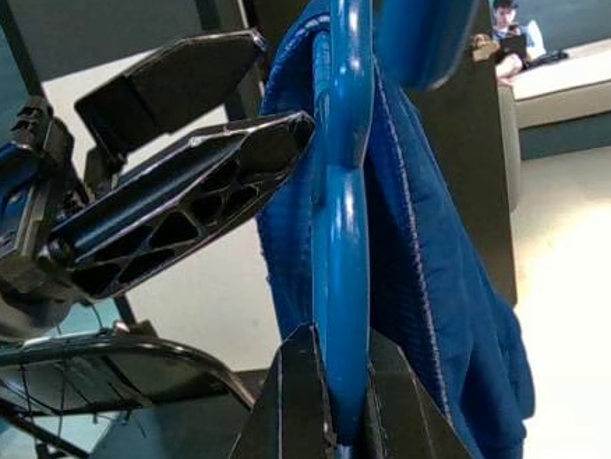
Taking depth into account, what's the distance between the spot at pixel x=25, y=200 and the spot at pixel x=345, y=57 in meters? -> Roughly 0.109 metres in a straight line.
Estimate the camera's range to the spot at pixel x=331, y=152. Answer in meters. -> That's 0.087 metres.
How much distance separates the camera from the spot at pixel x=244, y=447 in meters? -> That's 0.070 metres.
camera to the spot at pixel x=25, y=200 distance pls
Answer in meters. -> Close to 0.152 metres.
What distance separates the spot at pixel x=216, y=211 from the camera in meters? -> It's 0.144 metres away.
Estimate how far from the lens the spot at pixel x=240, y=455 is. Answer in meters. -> About 0.069 metres from the camera.
